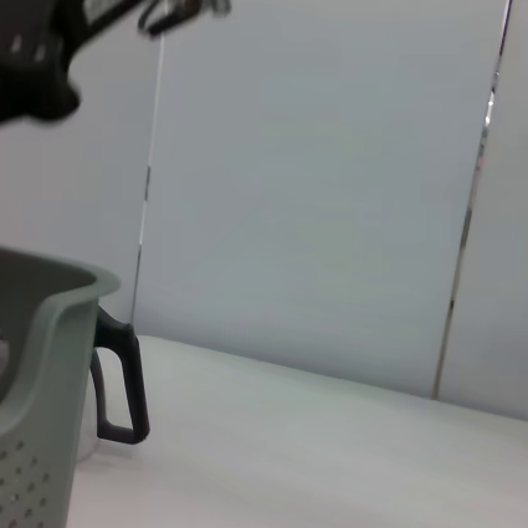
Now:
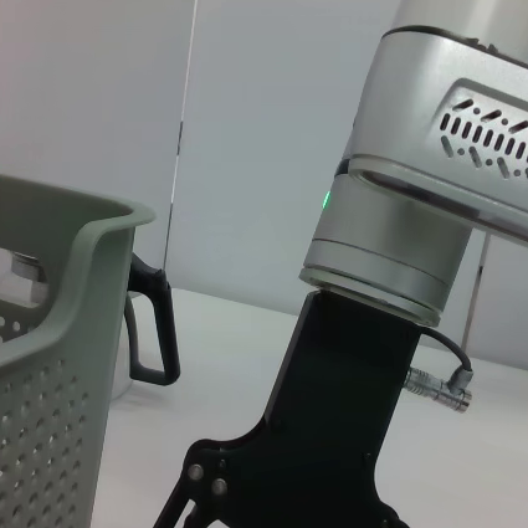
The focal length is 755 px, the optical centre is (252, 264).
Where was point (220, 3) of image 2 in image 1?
[187, 52]
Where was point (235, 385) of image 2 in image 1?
[206, 441]
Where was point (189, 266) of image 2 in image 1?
[158, 313]
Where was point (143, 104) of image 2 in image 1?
[111, 153]
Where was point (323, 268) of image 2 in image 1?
moved
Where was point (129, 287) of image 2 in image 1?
[96, 344]
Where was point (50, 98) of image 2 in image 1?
[15, 150]
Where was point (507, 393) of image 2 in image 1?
[480, 440]
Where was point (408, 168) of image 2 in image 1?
moved
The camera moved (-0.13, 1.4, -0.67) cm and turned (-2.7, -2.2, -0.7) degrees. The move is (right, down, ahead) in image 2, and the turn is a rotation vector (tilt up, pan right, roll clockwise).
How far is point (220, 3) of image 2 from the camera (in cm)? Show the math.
Same point in image 1: (187, 52)
Lens distortion: small
With the camera's turn undone = (187, 52) rotated by (2.7, 2.2, 0.7) degrees = (218, 13)
Parallax in y = 13 - 3 = 10 px
Pixels from centre = 13 - 264 = -251 px
Depth = (focal length * move down - pixels from centre * move ahead) / parallax = (755 * 1.4 - (-251) * (-0.67)) / 10 = (1057 - 168.17) / 10 = 888.83 / 10 = 88.9 cm
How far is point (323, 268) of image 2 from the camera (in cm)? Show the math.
Same point in image 1: it moved, so can't triangulate
Depth by eye ≈ 27.3 cm
